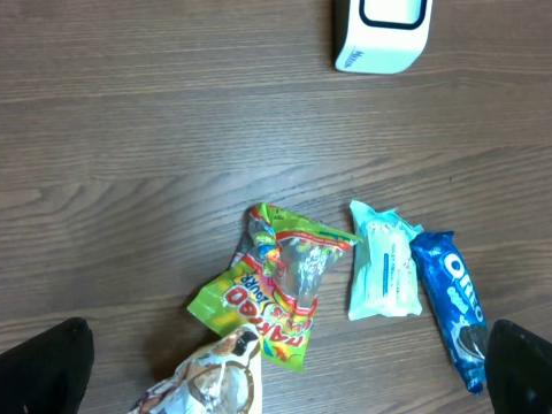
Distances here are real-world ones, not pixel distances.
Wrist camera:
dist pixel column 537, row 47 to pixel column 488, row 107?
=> 4.6 inches
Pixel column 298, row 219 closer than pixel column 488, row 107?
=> Yes
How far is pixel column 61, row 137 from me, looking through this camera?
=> 15.0 inches
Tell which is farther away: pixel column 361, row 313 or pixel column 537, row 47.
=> Pixel column 537, row 47
